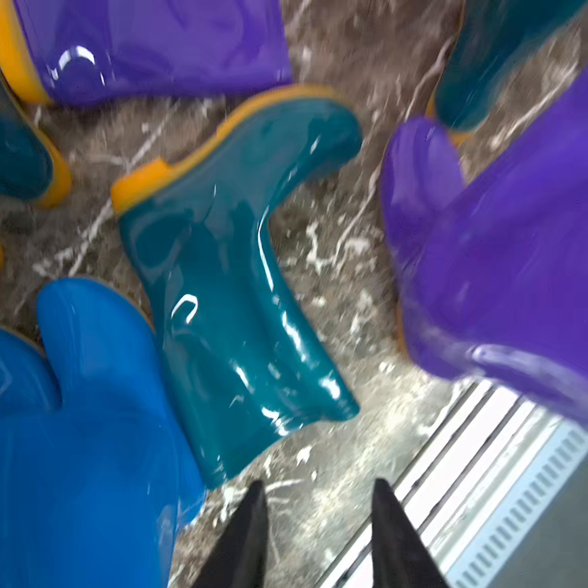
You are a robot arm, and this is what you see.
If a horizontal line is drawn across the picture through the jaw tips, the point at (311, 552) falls below it.
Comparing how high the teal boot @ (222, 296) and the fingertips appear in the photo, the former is higher.
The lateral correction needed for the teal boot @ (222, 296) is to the left.
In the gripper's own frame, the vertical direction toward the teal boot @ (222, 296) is down.
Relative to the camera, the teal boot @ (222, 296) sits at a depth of 310 mm.
